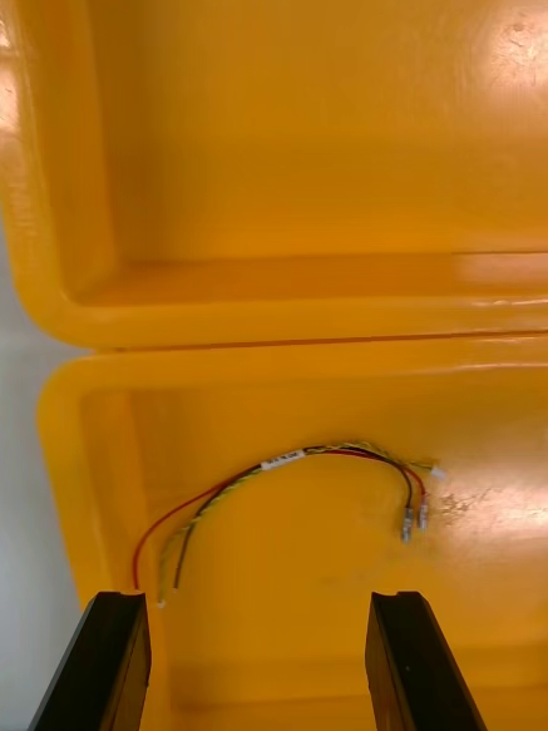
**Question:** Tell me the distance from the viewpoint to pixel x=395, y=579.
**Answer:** 12 inches.

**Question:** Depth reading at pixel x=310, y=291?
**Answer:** 7 inches.

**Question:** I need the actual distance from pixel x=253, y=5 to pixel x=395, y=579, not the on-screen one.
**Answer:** 12 inches.

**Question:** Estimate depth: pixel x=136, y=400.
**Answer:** 10 inches.

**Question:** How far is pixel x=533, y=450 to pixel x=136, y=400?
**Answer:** 9 inches.

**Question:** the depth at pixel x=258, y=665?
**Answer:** 13 inches.

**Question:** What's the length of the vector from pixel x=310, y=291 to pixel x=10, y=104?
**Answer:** 5 inches.

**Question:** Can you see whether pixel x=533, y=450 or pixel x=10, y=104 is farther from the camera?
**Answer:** Pixel x=533, y=450.

